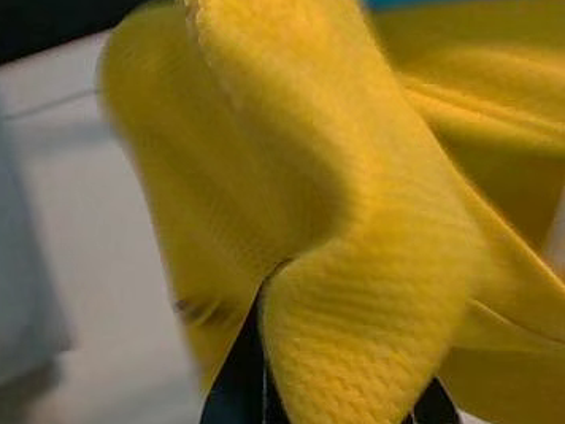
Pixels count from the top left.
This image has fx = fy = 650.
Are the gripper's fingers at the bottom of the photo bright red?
No, they're black.
how far past the yellow shirt at 357,294 is point 462,48, depth-wise
Approximately 47 mm
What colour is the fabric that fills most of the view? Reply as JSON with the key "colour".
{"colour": "yellow"}
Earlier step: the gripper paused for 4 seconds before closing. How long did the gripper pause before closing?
4 seconds
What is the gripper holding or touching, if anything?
The gripper is touching a piece of yellow textured fabric.
Estimate the true distance between the yellow shirt at 357,294 and point 410,272.
Approximately 6 mm
